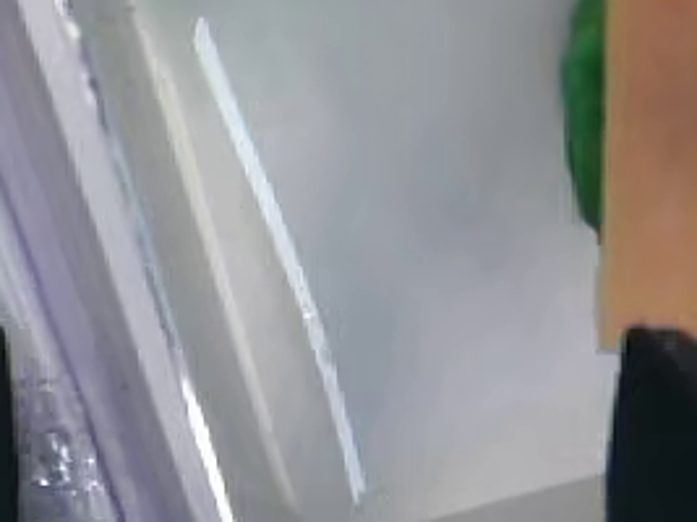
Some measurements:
Q1. Using depth, how far is pixel (x=486, y=108) from pixel (x=690, y=296)? Roughly is fine.
A1. 6cm

Q2. Of pixel (x=351, y=267) and pixel (x=690, y=296), which one is farther from the camera?
A2. Pixel (x=351, y=267)

Q3. What distance is pixel (x=84, y=450) from the camera at? Roughly is fine.
A3. 29cm

Q4. So how far away from us is pixel (x=486, y=108) in this picture? Roughly is fine.
A4. 28cm

Q5. Work out how far pixel (x=236, y=61) is from the camera's viewpoint. Roughly is fine.
A5. 27cm

Q6. Camera-to-pixel (x=533, y=418) range? Roughly is fine.
A6. 31cm

